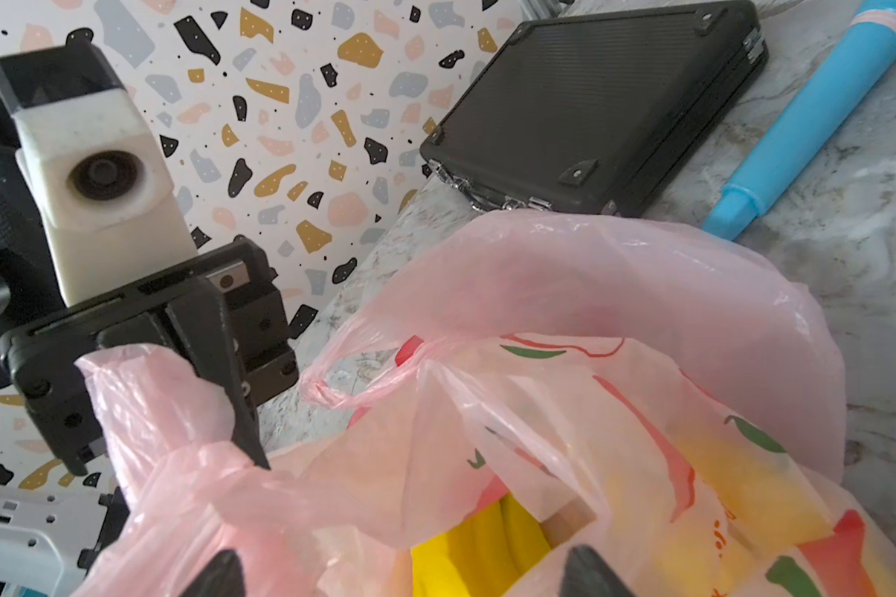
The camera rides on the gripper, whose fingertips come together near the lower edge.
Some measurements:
Need depth of the black case at pixel (596, 102) from the camera. Give it in centimeters. Use a full sentence.
=> Along the camera's viewing axis, the black case at pixel (596, 102) is 43.7 cm out.
how much sideways and how much vertical for the gripper to target the black case at pixel (596, 102)
Give it in centimeters. Use a full sentence.
=> For a straight-on approach to the black case at pixel (596, 102), shift the end effector 16.4 cm to the right and 3.0 cm up.
